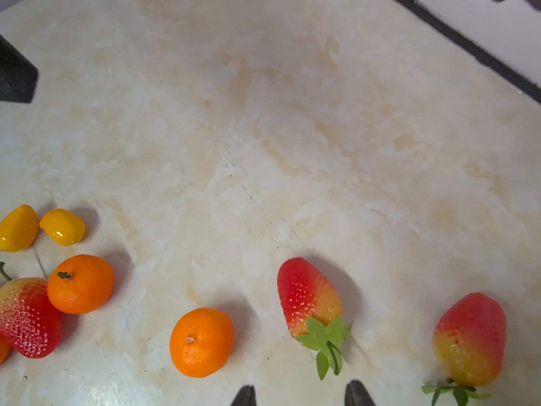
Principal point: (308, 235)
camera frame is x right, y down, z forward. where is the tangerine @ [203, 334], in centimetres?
(-6.4, 6.6, 19.8)
